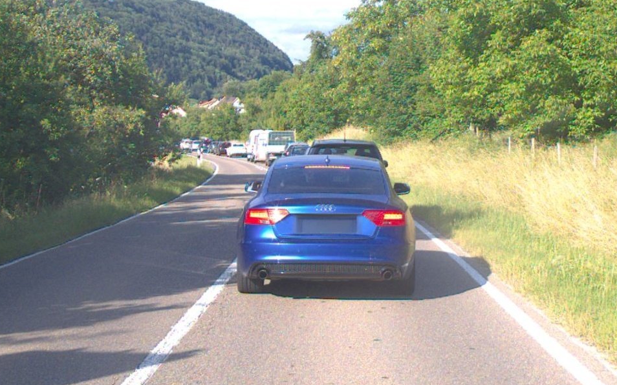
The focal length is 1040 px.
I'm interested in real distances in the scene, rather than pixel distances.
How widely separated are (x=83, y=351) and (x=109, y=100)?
27699mm

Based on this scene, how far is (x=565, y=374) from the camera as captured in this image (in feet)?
23.3

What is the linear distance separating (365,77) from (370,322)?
58903mm

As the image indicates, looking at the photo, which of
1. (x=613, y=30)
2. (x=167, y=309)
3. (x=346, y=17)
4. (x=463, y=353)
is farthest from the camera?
(x=346, y=17)

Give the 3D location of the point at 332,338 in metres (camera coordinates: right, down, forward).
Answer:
(0.19, 1.10, 8.27)

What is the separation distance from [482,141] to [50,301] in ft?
109

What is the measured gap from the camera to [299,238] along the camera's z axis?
9860 mm

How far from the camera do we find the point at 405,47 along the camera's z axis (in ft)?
205

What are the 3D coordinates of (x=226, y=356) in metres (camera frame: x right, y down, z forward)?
(-0.59, 1.12, 7.59)

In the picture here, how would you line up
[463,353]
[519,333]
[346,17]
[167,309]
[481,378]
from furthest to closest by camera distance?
[346,17]
[167,309]
[519,333]
[463,353]
[481,378]

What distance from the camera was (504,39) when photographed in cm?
3420

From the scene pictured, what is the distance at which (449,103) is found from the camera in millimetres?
40133

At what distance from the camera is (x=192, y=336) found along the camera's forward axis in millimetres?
8360

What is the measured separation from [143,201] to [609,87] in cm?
1604

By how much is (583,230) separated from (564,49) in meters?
19.4

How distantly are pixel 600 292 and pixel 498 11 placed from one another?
25842 millimetres

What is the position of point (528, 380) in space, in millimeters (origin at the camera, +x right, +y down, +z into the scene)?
(1439, 1177, 6858)

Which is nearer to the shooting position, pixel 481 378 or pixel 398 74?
pixel 481 378

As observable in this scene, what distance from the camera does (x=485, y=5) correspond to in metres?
35.7

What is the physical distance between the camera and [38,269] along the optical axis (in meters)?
12.8

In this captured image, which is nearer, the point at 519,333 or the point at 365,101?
the point at 519,333

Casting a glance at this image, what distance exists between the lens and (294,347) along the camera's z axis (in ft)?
26.2

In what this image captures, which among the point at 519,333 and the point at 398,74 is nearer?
the point at 519,333
